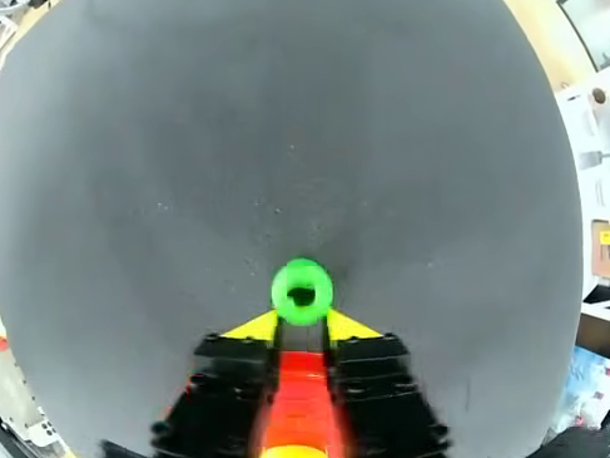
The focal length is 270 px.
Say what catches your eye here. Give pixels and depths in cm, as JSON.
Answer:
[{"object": "green cylinder", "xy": [302, 291], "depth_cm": 10.9}]

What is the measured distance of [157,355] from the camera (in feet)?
0.477

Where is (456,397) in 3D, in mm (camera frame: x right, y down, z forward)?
(117, 134, 151)

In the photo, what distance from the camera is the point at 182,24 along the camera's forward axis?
13.6cm

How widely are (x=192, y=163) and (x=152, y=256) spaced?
0.062 meters

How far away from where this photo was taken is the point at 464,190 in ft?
0.475

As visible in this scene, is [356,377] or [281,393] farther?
[281,393]

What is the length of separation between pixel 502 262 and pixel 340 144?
0.458ft

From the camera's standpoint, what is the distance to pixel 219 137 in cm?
14.1

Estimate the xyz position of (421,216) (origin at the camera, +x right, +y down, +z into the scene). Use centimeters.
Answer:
(6.8, -0.7, 14.5)

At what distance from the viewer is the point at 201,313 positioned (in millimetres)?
145

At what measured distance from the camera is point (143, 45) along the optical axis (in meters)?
0.136

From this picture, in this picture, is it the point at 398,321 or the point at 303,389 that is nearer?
the point at 303,389

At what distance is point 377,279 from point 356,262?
0.053ft

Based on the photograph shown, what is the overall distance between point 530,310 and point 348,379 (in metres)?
0.188

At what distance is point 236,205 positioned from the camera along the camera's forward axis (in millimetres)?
143

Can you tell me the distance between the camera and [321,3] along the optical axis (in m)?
0.138

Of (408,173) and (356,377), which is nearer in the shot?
(356,377)
